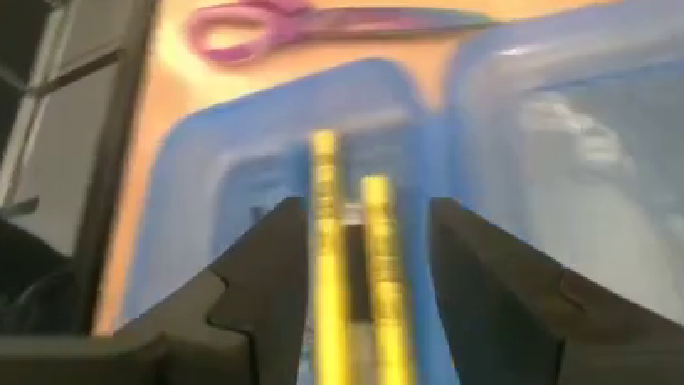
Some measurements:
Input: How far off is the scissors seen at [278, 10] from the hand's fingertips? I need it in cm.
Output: Around 23.6 centimeters
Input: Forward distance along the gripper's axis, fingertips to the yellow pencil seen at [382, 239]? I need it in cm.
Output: Around 8.9 centimeters
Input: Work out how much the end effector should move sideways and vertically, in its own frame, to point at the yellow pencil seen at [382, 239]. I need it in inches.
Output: 0.4 inches to the right, then 2.2 inches down
